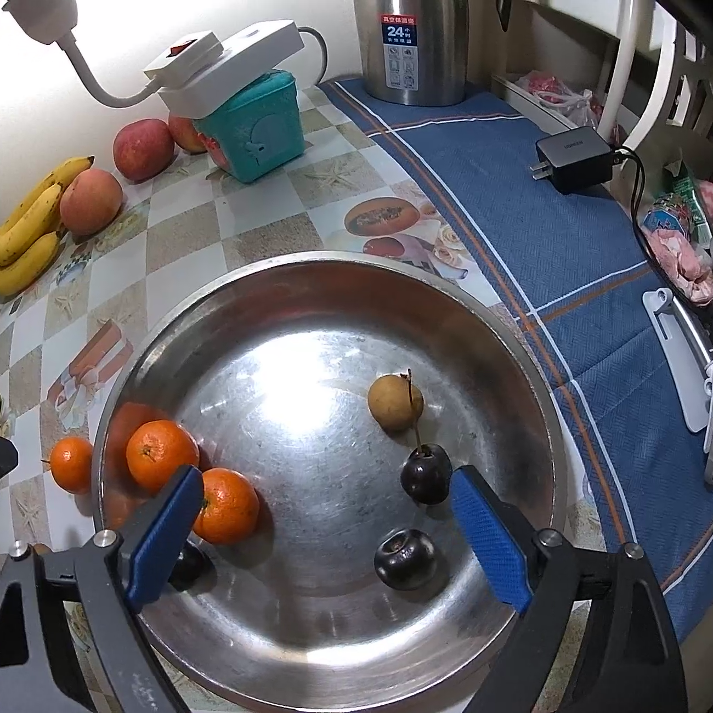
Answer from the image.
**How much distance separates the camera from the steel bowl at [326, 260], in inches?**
~6.6 inches.

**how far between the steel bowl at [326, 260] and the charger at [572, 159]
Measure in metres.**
~0.231 metres.

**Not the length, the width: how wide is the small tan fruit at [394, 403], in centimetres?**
~2.4 centimetres.

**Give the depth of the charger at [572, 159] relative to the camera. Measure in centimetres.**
~17.2 centimetres.

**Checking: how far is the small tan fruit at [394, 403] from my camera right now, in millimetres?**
~147 millimetres.

